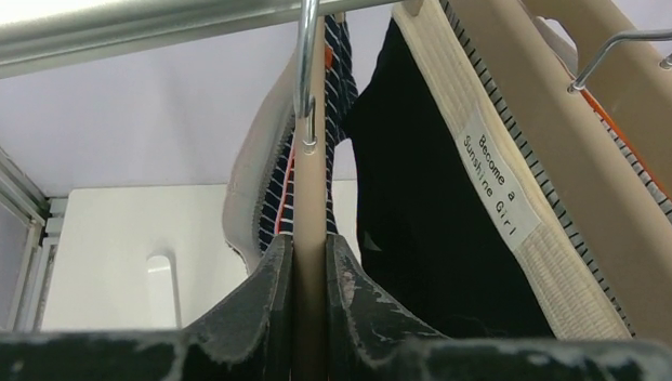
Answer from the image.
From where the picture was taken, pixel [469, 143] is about 22 centimetres away.
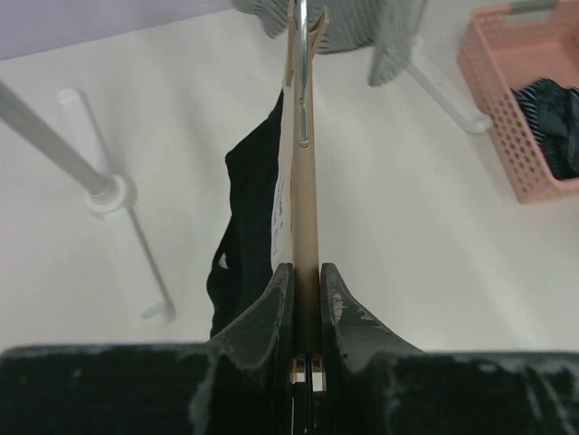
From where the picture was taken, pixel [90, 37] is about 63 centimetres away.
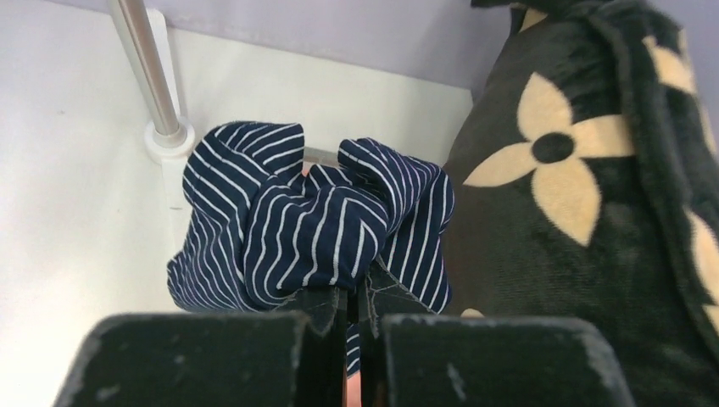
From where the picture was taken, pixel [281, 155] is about 14 centimetres away.
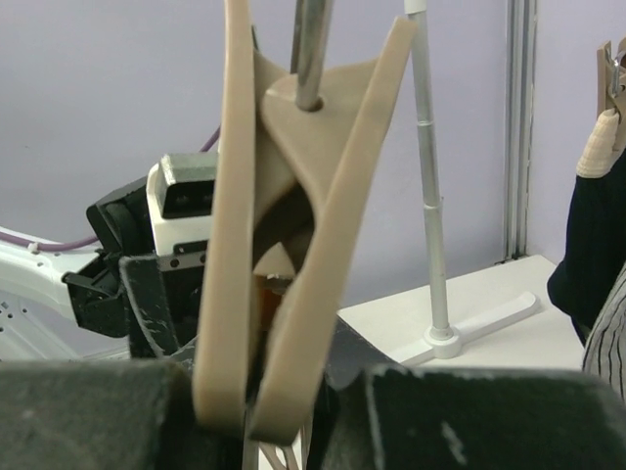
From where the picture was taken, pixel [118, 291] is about 35 centimetres away.
